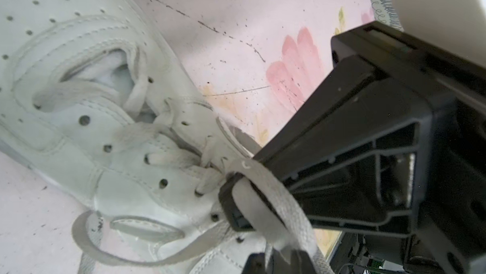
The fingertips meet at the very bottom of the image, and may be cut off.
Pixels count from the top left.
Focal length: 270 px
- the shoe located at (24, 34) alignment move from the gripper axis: Left 3.8 in and up 2.6 in.
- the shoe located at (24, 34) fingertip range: 4.9 in.
